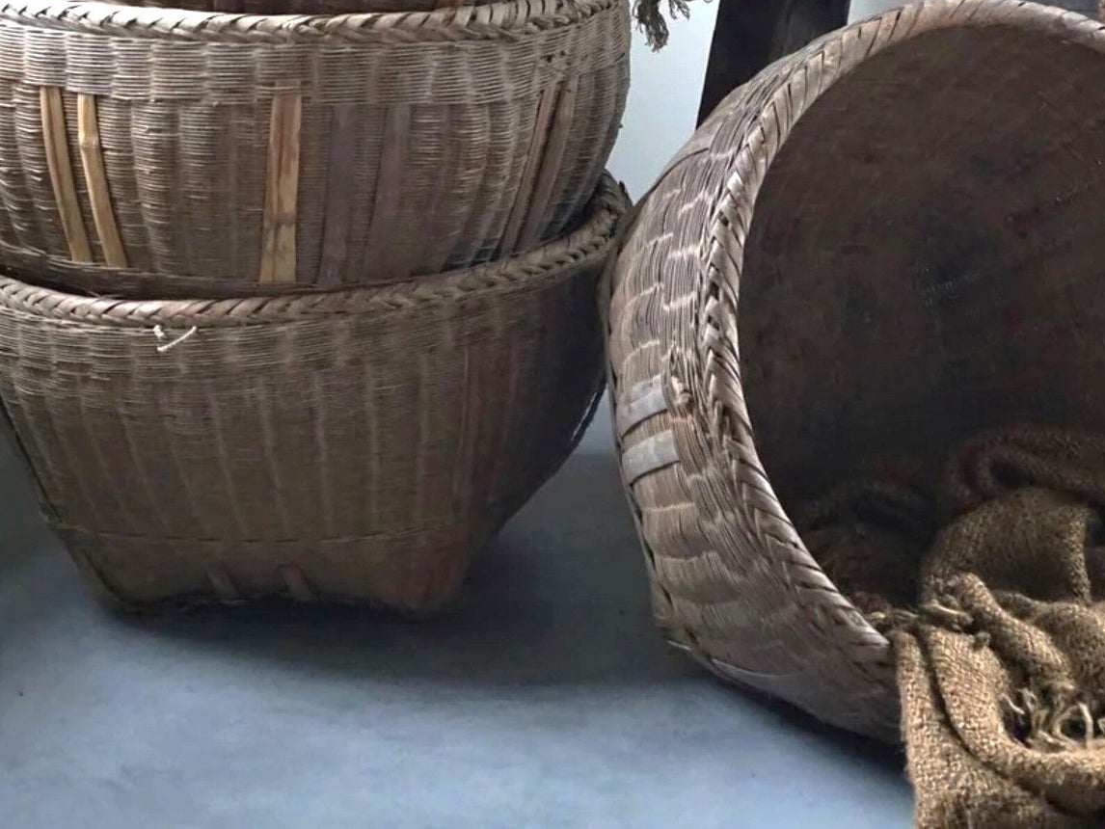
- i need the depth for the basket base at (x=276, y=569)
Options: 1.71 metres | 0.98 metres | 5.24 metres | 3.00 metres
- 1.71 metres
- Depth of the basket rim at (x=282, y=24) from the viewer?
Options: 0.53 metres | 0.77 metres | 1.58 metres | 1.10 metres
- 1.58 metres
